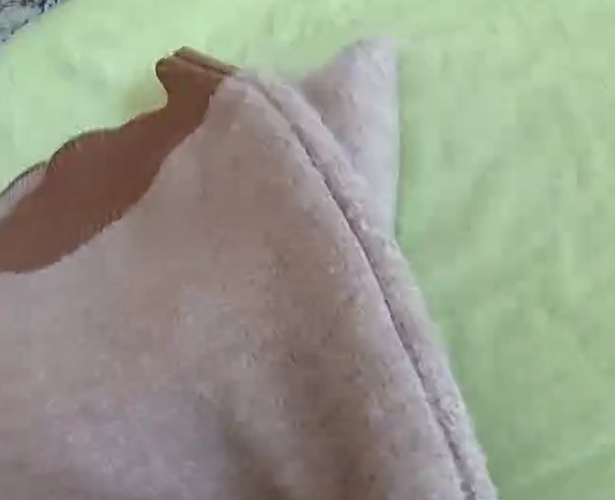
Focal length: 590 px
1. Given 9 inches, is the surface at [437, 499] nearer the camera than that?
yes
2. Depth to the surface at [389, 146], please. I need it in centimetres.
18.6 centimetres
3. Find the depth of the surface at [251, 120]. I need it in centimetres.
19.0 centimetres
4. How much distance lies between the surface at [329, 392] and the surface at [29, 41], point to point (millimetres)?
379 millimetres
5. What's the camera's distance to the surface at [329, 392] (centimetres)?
11.6 centimetres
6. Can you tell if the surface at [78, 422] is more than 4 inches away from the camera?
yes
